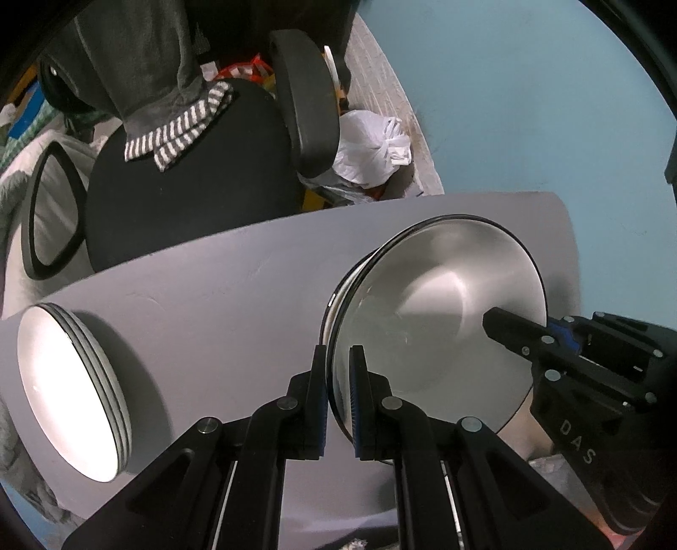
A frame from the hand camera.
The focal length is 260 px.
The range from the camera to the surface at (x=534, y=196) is 204mm.
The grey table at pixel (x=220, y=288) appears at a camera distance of 165mm.
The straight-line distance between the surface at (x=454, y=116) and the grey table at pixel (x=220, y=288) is 473mm.
